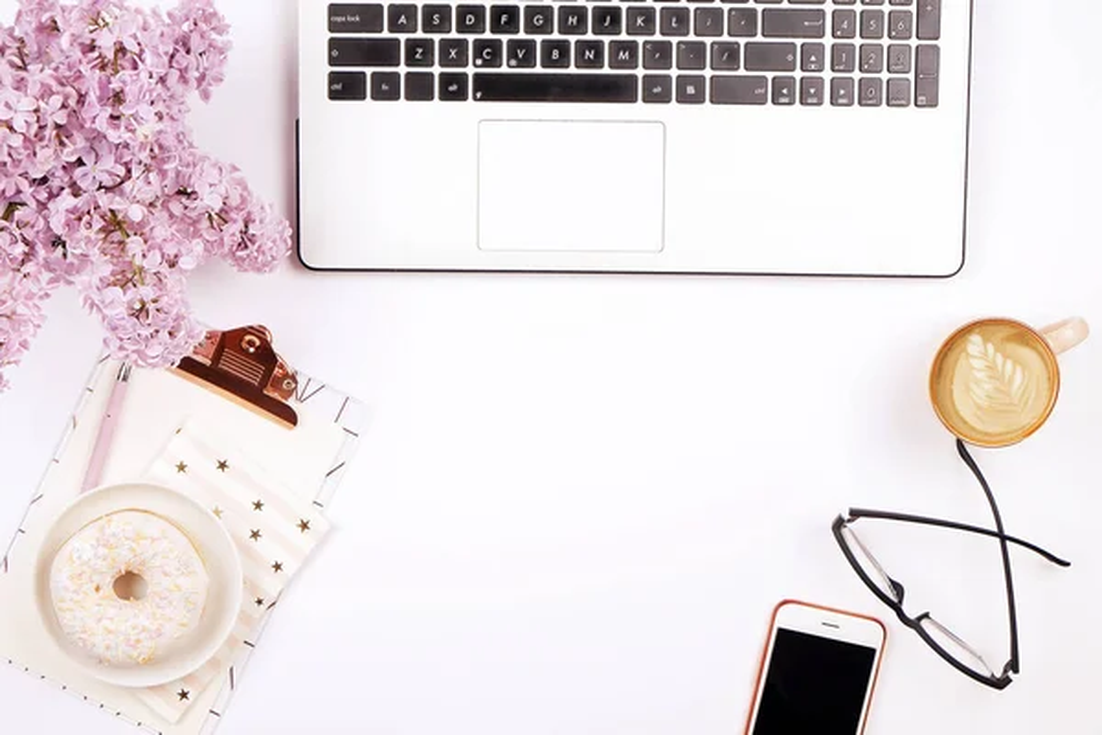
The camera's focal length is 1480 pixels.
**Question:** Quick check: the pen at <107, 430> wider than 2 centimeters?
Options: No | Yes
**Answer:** No

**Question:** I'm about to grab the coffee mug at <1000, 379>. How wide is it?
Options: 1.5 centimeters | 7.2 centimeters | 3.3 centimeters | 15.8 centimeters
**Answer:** 7.2 centimeters

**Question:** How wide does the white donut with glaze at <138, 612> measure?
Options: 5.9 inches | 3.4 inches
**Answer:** 3.4 inches

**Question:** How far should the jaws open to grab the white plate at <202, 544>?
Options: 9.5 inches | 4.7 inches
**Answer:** 4.7 inches

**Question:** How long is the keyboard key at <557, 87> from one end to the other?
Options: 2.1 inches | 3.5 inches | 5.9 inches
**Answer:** 3.5 inches

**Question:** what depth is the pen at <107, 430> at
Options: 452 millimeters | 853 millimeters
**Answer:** 853 millimeters

